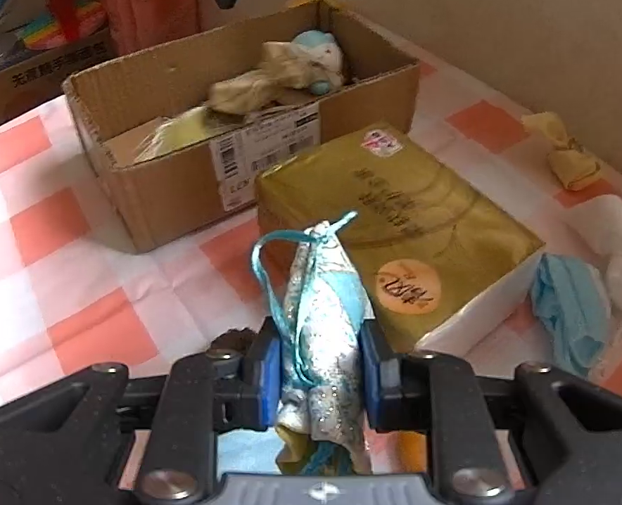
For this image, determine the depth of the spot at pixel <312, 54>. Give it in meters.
About 0.40 meters
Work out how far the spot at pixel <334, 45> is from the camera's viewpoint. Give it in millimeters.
About 407 millimeters
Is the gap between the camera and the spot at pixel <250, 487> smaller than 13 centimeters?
Yes
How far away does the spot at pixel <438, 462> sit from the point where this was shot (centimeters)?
About 7 centimeters
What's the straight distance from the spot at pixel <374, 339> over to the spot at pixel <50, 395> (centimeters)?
About 7 centimeters
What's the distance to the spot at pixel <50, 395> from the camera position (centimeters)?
About 8 centimeters
